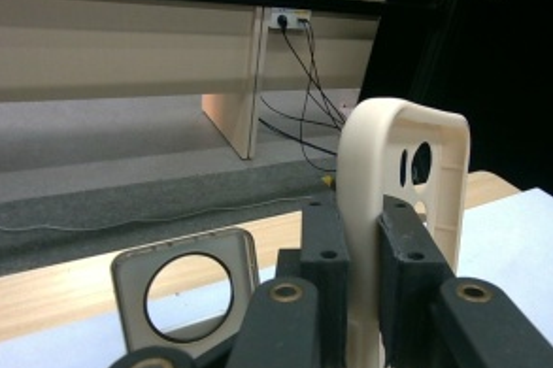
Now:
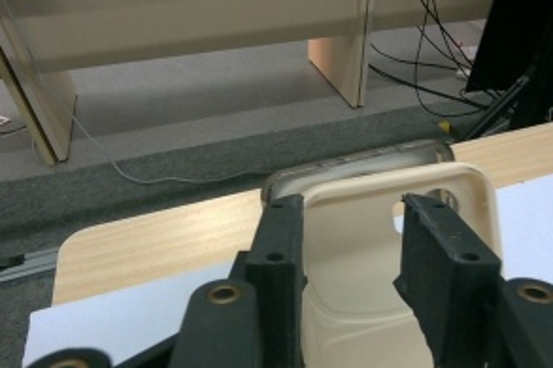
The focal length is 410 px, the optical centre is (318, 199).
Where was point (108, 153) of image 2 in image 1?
out of view
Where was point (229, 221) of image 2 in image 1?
[99, 279]
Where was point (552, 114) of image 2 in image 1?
[414, 173]
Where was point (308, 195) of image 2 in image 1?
moved
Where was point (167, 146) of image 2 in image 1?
[41, 191]
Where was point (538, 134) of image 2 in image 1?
hidden
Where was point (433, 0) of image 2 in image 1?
[315, 70]
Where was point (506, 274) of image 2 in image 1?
hidden
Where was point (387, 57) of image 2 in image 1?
[278, 113]
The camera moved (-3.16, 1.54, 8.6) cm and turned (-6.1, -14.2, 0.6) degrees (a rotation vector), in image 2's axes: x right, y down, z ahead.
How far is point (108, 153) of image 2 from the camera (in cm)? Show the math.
Match in image 1: out of view, so can't triangulate
Depth ≈ 155.3 cm
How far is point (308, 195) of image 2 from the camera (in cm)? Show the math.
Match in image 1: it moved, so can't triangulate
Depth ≈ 14.2 cm
